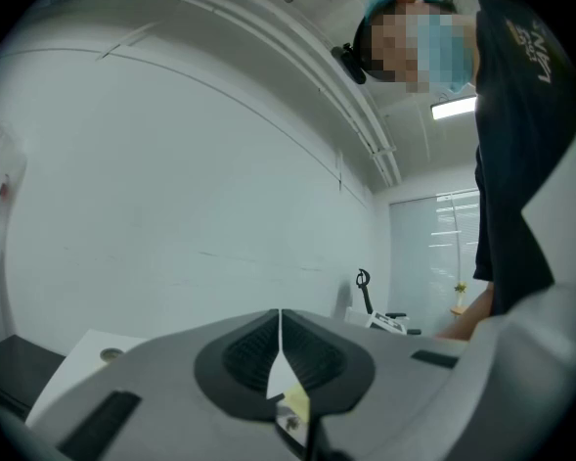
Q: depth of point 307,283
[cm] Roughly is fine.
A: ~114 centimeters.
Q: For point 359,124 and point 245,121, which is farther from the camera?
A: Point 359,124.
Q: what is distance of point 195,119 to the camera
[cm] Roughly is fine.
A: ~68 centimeters.
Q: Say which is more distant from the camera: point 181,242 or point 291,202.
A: Point 291,202.
